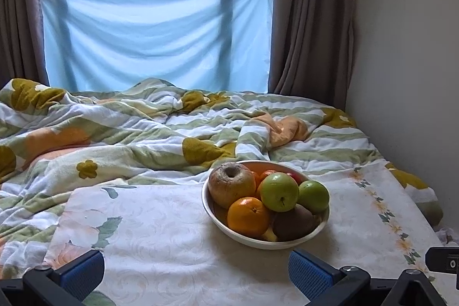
What width must the gripper clear to close on the brown kiwi-like fruit located at (296,228)? Answer: 4.1 cm
Looking at this photo, what's the depth of the floral cloth-covered table located at (165,226)? Answer: 42.3 cm
What depth does the camera see the brown kiwi-like fruit located at (296,228) at? Answer: 37.2 cm
how far away is the rumpled flowered blanket located at (81,157) from the camera in this shot Answer: 82.7 cm
